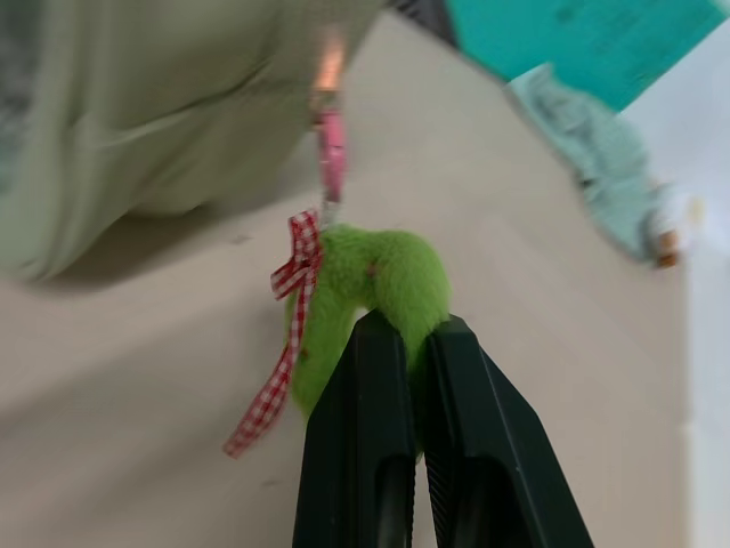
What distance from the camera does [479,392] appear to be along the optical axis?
6.7 centimetres

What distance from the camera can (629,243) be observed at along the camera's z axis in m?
0.43

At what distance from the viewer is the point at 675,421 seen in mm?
307

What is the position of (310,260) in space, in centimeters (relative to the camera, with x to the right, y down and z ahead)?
(-1.2, -0.3, 10.7)

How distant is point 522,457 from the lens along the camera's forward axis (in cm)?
6.1

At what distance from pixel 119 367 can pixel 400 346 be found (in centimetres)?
11.5

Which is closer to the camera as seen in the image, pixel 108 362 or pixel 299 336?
pixel 299 336

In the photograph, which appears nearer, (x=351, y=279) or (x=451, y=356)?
(x=451, y=356)

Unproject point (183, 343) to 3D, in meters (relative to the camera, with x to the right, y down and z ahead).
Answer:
(-0.065, 0.026, 0.163)

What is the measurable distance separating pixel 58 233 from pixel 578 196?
44.4cm

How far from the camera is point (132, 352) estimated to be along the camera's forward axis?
15.3 centimetres

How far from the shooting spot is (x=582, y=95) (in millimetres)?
511

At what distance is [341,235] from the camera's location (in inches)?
4.17

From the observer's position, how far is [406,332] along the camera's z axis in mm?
79

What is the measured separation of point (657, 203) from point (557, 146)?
11.2 cm

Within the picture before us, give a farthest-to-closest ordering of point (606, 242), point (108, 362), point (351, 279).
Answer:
1. point (606, 242)
2. point (108, 362)
3. point (351, 279)

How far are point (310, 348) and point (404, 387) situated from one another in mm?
45

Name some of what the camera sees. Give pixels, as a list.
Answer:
- fuzzy lime-green ring keychain [371,297]
